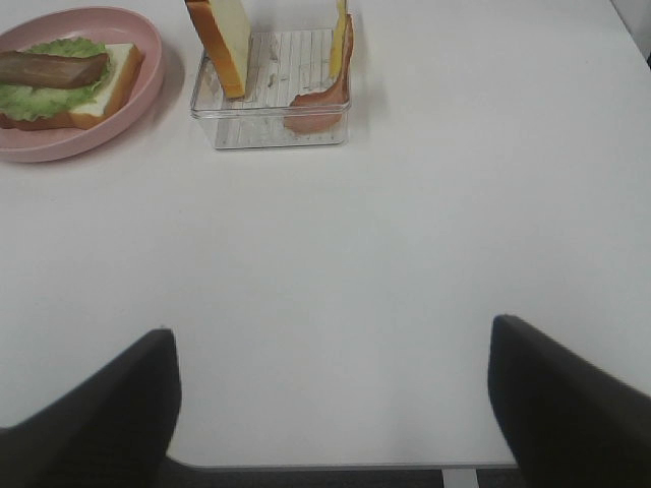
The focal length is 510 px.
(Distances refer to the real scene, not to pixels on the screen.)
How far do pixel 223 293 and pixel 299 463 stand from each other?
0.13m

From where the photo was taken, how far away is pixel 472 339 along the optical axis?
1.108ft

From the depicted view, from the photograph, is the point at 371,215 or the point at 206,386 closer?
the point at 206,386

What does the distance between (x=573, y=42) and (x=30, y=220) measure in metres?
0.52

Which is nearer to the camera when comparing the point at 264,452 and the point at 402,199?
the point at 264,452

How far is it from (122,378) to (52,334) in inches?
12.32

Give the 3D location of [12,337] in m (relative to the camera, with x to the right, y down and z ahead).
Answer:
(-0.220, 0.078, 0.361)

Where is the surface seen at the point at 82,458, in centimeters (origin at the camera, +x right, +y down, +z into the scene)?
(-3.6, 3.4, 7.6)

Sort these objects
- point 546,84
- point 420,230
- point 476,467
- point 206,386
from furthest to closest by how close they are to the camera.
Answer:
point 546,84 > point 420,230 > point 206,386 > point 476,467

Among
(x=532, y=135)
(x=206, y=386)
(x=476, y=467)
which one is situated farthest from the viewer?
(x=532, y=135)

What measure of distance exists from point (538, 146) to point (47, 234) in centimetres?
40.8

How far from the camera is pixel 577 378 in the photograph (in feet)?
0.29

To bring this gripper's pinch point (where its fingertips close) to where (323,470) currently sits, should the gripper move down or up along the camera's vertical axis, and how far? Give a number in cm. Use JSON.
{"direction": "down", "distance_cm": 11.2}

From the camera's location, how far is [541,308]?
34.7 centimetres

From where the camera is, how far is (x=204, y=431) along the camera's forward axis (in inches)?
12.47

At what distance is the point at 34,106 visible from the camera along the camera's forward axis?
1.508 feet

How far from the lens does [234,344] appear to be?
1.140ft

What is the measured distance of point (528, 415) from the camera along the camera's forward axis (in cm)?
10.1

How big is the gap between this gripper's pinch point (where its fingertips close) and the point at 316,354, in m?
0.23

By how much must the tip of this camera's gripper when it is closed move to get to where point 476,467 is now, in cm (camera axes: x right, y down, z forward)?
(8.7, 10.8, 17.6)

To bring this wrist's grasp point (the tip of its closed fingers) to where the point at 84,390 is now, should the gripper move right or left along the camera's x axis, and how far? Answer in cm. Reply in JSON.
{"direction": "left", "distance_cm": 4.2}

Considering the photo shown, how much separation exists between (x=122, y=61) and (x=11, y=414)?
32.6cm

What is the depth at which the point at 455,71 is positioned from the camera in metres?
0.49

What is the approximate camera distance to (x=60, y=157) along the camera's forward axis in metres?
0.44

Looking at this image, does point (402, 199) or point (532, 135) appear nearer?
point (402, 199)

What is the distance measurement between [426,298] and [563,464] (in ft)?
0.89

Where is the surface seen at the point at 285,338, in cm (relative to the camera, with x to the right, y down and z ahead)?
(-2.7, 7.7, 34.7)
